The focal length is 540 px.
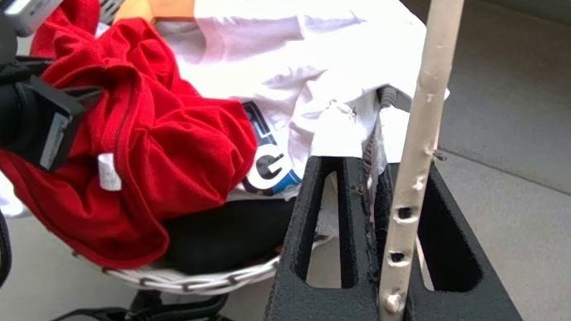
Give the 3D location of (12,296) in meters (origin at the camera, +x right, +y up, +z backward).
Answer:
(-0.440, -0.219, -0.911)

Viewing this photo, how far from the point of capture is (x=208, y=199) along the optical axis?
45.8 cm

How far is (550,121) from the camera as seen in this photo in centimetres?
75.0

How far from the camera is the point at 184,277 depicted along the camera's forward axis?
51.0 centimetres

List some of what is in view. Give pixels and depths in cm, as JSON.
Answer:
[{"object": "black garment", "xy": [225, 234], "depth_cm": 50.6}]

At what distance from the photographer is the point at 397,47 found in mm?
451

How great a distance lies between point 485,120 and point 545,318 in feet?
0.938

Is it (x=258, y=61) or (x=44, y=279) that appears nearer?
(x=258, y=61)

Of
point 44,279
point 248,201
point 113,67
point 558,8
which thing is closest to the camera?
point 113,67

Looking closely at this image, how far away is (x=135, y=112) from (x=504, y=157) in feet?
1.770

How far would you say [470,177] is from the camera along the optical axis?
0.769 meters

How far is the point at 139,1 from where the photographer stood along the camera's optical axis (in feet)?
1.793

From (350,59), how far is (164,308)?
0.364 m

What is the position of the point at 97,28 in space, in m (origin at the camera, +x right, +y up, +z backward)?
(-0.193, 0.137, -0.569)

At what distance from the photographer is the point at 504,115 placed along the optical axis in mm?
767

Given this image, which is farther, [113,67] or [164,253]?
[164,253]

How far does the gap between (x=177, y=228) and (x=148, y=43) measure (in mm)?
174

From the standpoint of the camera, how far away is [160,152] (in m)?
0.441
